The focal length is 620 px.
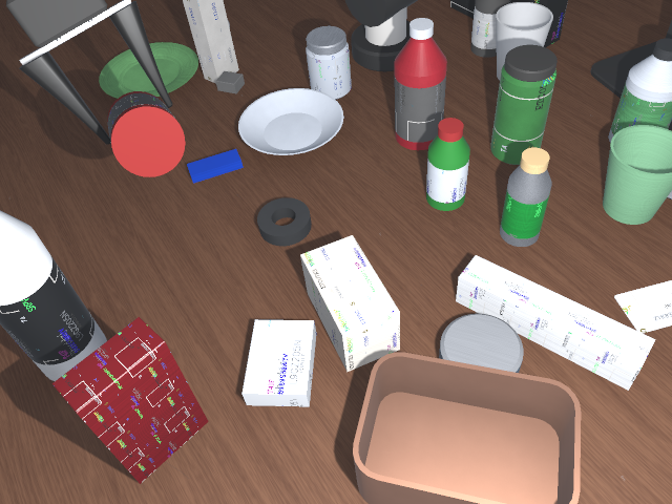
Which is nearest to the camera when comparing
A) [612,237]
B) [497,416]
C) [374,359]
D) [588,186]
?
[497,416]

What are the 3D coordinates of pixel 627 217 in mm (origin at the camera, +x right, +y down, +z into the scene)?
(361, -42, 771)

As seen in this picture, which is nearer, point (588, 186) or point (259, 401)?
point (259, 401)

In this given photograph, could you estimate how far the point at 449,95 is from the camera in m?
0.98

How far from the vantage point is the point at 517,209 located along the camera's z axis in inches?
28.60

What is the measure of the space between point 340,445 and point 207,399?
0.15 m

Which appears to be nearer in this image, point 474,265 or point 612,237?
point 474,265

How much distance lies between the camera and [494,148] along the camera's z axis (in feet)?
2.84

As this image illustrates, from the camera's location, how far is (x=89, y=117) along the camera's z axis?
62.7 cm

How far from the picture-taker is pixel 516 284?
2.217 feet

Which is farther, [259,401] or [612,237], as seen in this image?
[612,237]

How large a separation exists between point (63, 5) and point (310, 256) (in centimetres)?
34.2

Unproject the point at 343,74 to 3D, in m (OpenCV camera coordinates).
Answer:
(0.012, -0.275, 0.962)

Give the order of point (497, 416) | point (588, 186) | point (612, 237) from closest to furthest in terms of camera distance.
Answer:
point (497, 416) → point (612, 237) → point (588, 186)

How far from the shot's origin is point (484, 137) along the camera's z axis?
90.8cm

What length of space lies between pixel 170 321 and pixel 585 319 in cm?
46.5

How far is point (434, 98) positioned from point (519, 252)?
238 mm

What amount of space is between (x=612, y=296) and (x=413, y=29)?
403mm

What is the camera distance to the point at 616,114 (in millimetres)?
850

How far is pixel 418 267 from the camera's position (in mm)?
763

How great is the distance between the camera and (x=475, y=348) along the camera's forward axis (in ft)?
2.11

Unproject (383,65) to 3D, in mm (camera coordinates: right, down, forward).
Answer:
(78, -306, 1020)

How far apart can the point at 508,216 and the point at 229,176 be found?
1.302 feet
